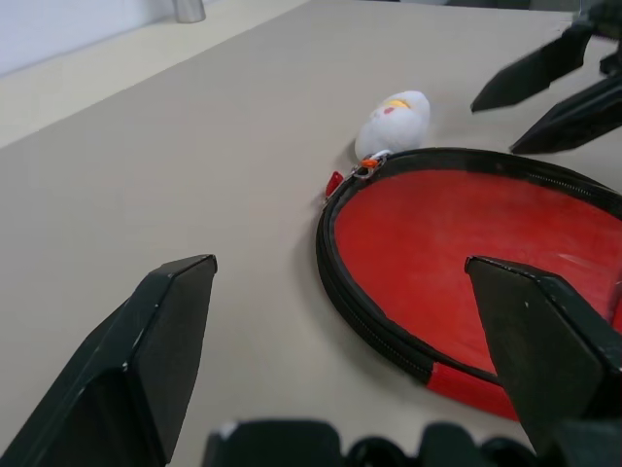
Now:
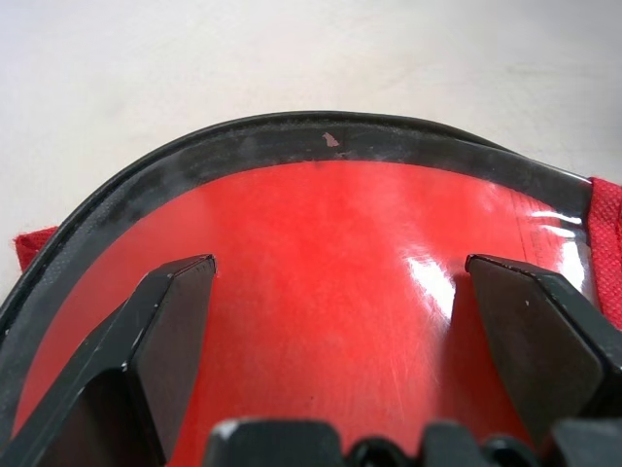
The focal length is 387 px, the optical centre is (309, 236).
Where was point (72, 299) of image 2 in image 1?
[342, 222]
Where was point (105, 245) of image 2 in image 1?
[356, 204]
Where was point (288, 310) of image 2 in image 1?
[446, 249]
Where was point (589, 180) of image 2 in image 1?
out of view
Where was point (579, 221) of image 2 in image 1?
out of view
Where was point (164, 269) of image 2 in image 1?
on the gripper
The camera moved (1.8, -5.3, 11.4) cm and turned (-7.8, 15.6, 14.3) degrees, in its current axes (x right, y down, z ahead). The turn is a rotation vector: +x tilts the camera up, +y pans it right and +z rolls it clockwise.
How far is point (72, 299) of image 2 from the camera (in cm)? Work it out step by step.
Match in image 1: (342, 222)
Lens distortion: small
Without the rotation = (342, 222) rotated by (7.8, -15.6, -14.3) degrees = (225, 174)
Disparity in x = 225 − 72 = 153 px
Pixels from centre = 225 − 309 = -84 px
Depth = (focal length × move right − pixels from centre × move ahead) / disparity = (387 × 1.8 − (-84) × 11.4) / 153 = (696.6 − (-957.6)) / 153 = 1654.2 / 153 = 10.8 cm
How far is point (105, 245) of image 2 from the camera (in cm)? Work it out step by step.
Match in image 1: (356, 204)
Lens distortion: small
Without the rotation = (356, 204) rotated by (7.8, -15.6, -14.3) degrees = (234, 152)
Disparity in x = 234 − 105 = 129 px
Pixels from centre = 234 − 309 = -75 px
Depth = (focal length × move right − pixels from centre × move ahead) / disparity = (387 × 1.8 − (-75) × 11.4) / 129 = (696.6 − (-855)) / 129 = 1551.6 / 129 = 12.0 cm
